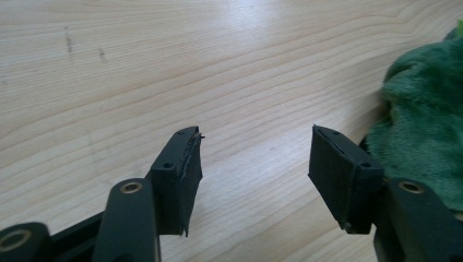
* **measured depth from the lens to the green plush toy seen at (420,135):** 140 mm
